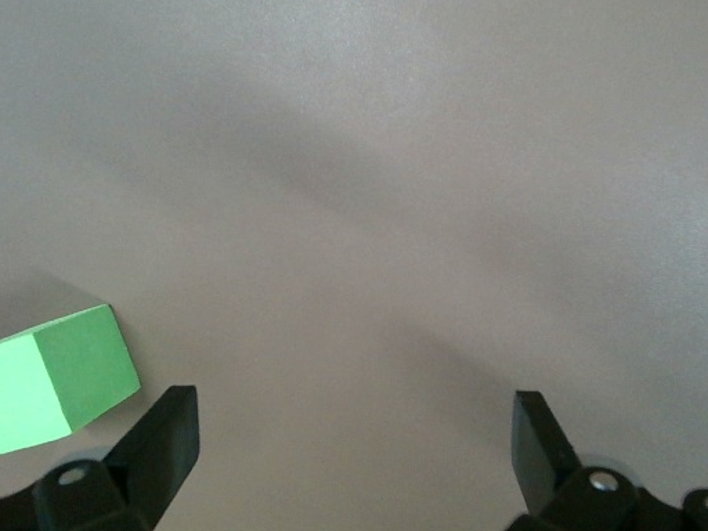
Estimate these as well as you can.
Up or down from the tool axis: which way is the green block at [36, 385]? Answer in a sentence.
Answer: To aim directly at the green block at [36, 385], the end effector must shift, in its own frame, down.
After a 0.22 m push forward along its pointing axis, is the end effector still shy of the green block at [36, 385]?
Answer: No
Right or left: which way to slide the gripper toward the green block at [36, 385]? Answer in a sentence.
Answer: In the photo, the green block at [36, 385] is found to the left of the gripper.
